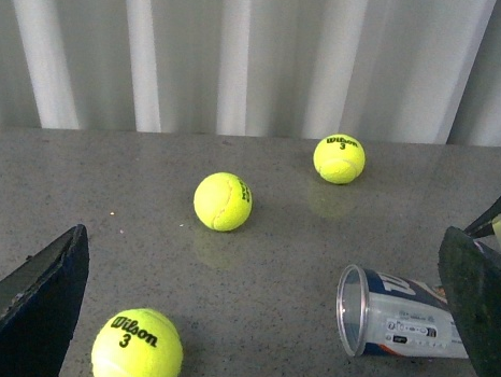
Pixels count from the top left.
Input: Quick one: fingertip distance to the ball at (x=137, y=358)? Measure in inches.
Output: 9.8 inches
